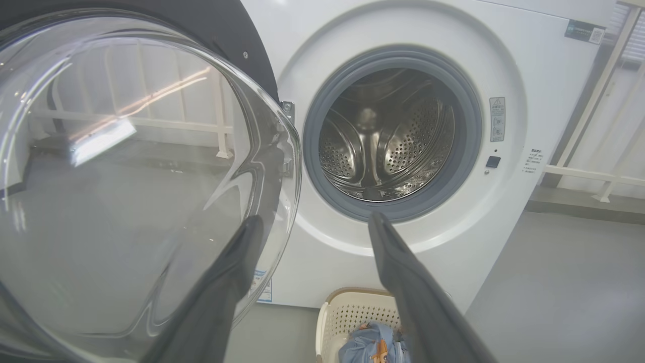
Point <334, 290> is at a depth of 577 millimetres.
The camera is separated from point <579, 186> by 1267 millimetres.
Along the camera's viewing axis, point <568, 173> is 1247 millimetres out.
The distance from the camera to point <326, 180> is 473 millimetres.
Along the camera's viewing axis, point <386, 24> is 360 millimetres out.
